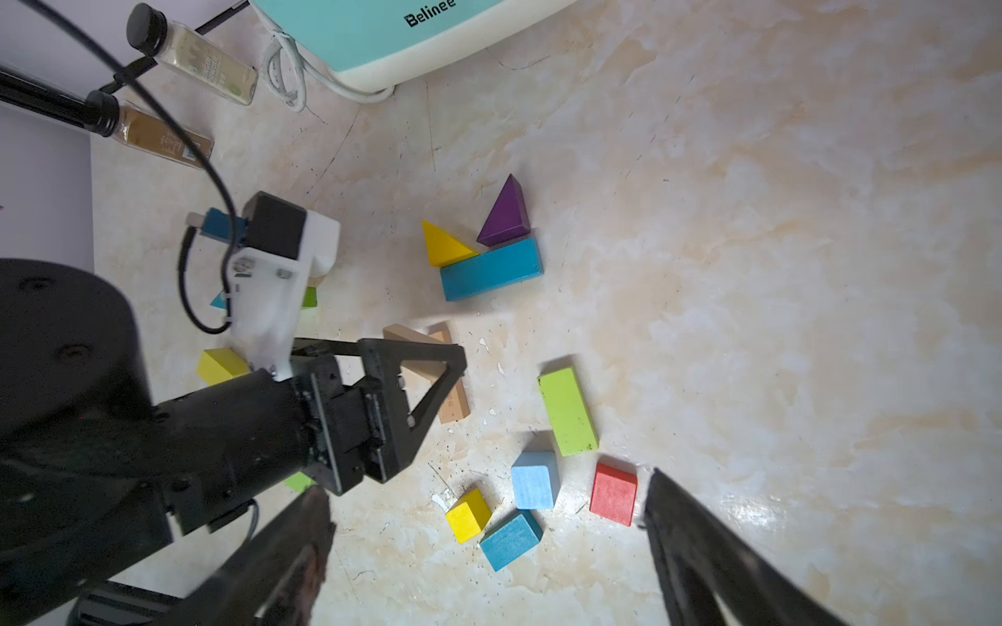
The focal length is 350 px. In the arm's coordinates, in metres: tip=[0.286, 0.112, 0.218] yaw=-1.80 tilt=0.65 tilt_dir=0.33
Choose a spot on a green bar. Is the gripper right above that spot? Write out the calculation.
Green bar: at (558, 385)
Spot straight below the gripper: (588, 391)
Gap right in the image: about -0.021 m
Gap up in the image: about 0.004 m
Image right, in the arm's axes = (cos(yaw), sin(yaw)) = (cos(-1.80), sin(-1.80)) = (-0.227, -0.974)
Image up, in the arm's axes = (-sin(yaw), cos(yaw)) = (0.974, -0.227)
Move = gap right * image right + gap up * image up = -0.021 * (-0.227, -0.974) + 0.004 * (0.974, -0.227) = (0.009, 0.020) m
Target = tip + move = (0.286, 0.112) + (0.009, 0.020) = (0.295, 0.132) m
Length of the move = sqrt(0.009^2 + 0.020^2) = 0.022 m
Lined up (within 0.02 m)? 0.022 >= 0.02, so no
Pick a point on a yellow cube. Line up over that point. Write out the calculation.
Yellow cube: at (467, 518)
Spot straight below the gripper: (588, 391)
Gap right in the image: about -0.096 m
Gap up in the image: about -0.102 m
Image right, in the arm's axes = (cos(yaw), sin(yaw)) = (cos(-1.80), sin(-1.80)) = (-0.227, -0.974)
Image up, in the arm's axes = (-sin(yaw), cos(yaw)) = (0.974, -0.227)
Move = gap right * image right + gap up * image up = -0.096 * (-0.227, -0.974) + (-0.102) * (0.974, -0.227) = (-0.078, 0.117) m
Target = tip + move = (0.286, 0.112) + (-0.078, 0.117) = (0.208, 0.229) m
Length of the move = sqrt((-0.078)^2 + 0.117^2) = 0.141 m
Lined up before moving (within 0.02 m)? 0.141 >= 0.02, so no
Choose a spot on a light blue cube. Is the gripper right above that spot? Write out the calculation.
Light blue cube: at (534, 470)
Spot straight below the gripper: (588, 391)
Gap right in the image: about -0.037 m
Gap up in the image: about -0.055 m
Image right, in the arm's axes = (cos(yaw), sin(yaw)) = (cos(-1.80), sin(-1.80)) = (-0.227, -0.974)
Image up, in the arm's axes = (-sin(yaw), cos(yaw)) = (0.974, -0.227)
Move = gap right * image right + gap up * image up = -0.037 * (-0.227, -0.974) + (-0.055) * (0.974, -0.227) = (-0.045, 0.049) m
Target = tip + move = (0.286, 0.112) + (-0.045, 0.049) = (0.241, 0.161) m
Length of the move = sqrt((-0.045)^2 + 0.049^2) = 0.067 m
Lined up (within 0.02 m)? 0.067 >= 0.02, so no
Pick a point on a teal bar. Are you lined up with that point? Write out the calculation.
Teal bar: at (513, 264)
Spot straight below the gripper: (588, 391)
Gap right in the image: about -0.058 m
Gap up in the image: about 0.098 m
Image right, in the arm's axes = (cos(yaw), sin(yaw)) = (cos(-1.80), sin(-1.80)) = (-0.227, -0.974)
Image up, in the arm's axes = (-sin(yaw), cos(yaw)) = (0.974, -0.227)
Move = gap right * image right + gap up * image up = -0.058 * (-0.227, -0.974) + 0.098 * (0.974, -0.227) = (0.109, 0.034) m
Target = tip + move = (0.286, 0.112) + (0.109, 0.034) = (0.395, 0.146) m
Length of the move = sqrt(0.109^2 + 0.034^2) = 0.114 m
Lined up (within 0.02 m)? 0.114 >= 0.02, so no
